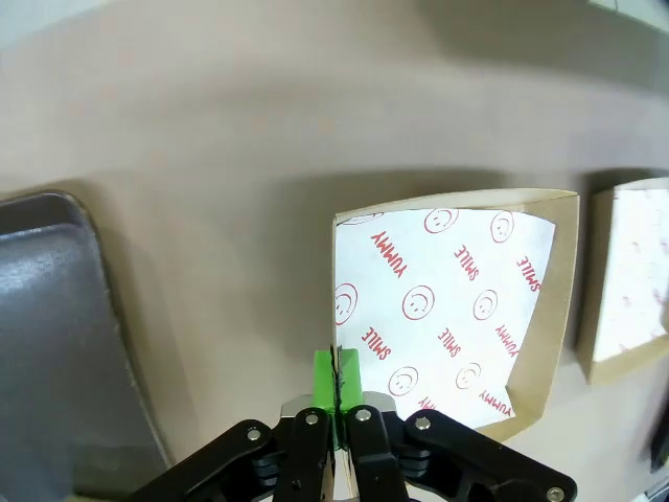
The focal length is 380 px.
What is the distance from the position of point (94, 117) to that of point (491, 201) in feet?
0.689

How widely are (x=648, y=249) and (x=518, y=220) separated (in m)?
0.163

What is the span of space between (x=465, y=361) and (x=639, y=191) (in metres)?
0.183

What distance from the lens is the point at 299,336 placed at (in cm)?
21.1

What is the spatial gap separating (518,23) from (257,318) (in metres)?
0.235

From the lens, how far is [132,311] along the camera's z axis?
19.8 centimetres

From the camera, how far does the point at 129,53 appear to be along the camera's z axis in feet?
0.535

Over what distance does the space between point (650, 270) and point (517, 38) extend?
207 millimetres

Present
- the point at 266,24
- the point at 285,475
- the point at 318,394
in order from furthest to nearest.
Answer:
the point at 266,24 → the point at 318,394 → the point at 285,475

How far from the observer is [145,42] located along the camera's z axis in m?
0.163

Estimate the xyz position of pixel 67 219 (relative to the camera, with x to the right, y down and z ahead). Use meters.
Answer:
(-0.149, -0.021, 0.174)

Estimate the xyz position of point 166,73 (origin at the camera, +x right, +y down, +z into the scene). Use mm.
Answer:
(-87, -95, 169)

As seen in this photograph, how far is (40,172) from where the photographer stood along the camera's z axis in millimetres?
171

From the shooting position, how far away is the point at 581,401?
0.255 meters

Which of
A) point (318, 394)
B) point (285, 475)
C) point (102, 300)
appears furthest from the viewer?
point (102, 300)

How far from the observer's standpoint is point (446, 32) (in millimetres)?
178

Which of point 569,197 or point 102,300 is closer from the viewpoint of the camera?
point 569,197

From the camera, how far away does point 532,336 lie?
19.1cm

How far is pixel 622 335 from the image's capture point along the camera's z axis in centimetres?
23.9

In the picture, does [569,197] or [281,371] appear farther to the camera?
[281,371]

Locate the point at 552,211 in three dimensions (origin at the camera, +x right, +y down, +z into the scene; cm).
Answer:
(11.5, -2.3, 17.6)

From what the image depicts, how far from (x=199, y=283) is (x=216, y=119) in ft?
0.289

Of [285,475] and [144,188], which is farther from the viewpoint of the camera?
[144,188]
